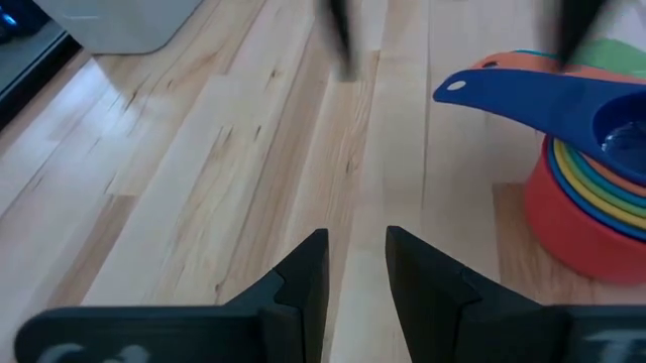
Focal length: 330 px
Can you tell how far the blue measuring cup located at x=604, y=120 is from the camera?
144 mm
